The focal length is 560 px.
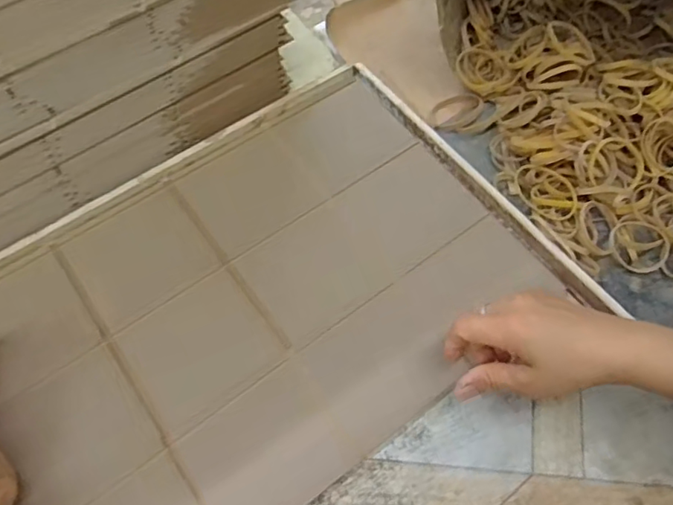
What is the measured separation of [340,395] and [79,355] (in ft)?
0.699

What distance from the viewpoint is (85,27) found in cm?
45.6

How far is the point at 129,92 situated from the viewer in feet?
1.688

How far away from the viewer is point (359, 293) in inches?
19.47

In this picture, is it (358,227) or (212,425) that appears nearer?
(212,425)

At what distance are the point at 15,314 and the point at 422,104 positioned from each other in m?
0.421

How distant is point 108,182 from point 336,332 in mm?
258

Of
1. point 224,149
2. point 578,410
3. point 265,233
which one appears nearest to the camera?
point 578,410

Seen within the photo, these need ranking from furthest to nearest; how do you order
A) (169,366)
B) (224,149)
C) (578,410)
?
1. (224,149)
2. (169,366)
3. (578,410)

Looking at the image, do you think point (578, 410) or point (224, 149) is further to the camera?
point (224, 149)

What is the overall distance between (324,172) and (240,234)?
0.326 ft

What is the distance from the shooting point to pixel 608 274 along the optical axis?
46.8cm

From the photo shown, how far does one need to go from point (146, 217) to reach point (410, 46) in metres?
0.343

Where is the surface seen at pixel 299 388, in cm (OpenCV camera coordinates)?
(-2.6, 10.8, 45.9)

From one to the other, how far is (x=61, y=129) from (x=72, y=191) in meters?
0.069

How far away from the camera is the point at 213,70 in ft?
1.782

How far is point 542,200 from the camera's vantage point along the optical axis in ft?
1.630

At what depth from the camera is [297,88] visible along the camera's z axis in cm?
61.1

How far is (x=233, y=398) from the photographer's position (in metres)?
0.467

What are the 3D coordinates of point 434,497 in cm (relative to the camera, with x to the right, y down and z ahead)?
(7.3, 18.0, 40.8)

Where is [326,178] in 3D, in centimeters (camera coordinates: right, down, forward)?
(-0.6, -7.1, 55.7)

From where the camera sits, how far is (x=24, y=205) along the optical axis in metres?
0.538

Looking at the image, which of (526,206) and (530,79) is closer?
(526,206)
